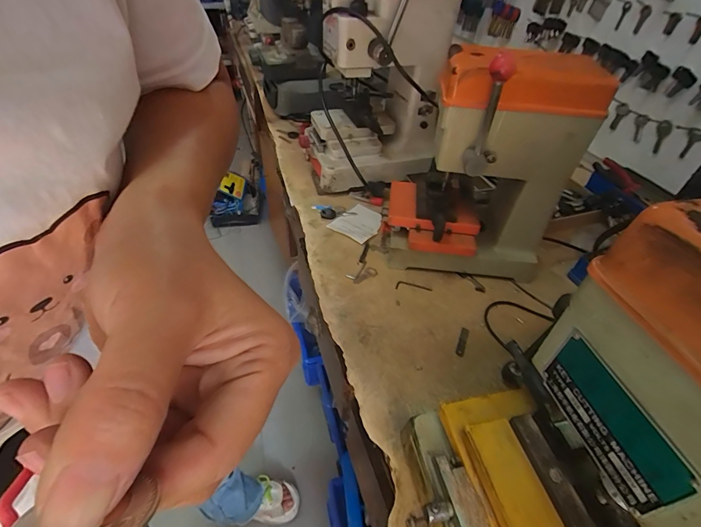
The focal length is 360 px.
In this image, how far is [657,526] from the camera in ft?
0.595

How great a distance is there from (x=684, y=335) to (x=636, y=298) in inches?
0.98

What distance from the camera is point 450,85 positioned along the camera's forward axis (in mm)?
429

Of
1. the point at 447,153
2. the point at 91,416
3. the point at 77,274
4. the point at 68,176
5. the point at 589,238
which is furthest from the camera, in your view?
the point at 589,238

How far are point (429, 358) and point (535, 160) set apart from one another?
298mm

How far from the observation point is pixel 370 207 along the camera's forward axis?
0.704 m

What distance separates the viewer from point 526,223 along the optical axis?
52.8 cm

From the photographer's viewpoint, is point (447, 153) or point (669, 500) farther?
point (447, 153)

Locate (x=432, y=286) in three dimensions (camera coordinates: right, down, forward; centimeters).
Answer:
(13.0, 3.7, 56.4)

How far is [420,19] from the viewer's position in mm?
637

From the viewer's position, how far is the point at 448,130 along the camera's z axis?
46.2 cm

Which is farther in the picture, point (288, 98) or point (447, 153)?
point (288, 98)

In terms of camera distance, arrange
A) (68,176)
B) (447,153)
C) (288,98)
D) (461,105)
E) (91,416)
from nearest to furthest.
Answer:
(91,416)
(68,176)
(461,105)
(447,153)
(288,98)

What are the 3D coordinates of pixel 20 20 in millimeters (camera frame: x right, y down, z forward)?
(-120, -88, 130)

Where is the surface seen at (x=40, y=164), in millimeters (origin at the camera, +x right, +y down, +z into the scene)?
(-115, -37, 133)

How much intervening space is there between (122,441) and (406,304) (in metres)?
0.473

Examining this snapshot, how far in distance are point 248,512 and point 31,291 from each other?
943 mm

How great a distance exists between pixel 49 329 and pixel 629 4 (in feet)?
3.468

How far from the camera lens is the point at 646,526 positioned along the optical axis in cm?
18.8

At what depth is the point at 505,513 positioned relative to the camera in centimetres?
27.1

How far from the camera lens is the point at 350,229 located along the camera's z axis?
2.133ft

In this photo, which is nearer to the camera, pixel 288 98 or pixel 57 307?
pixel 57 307
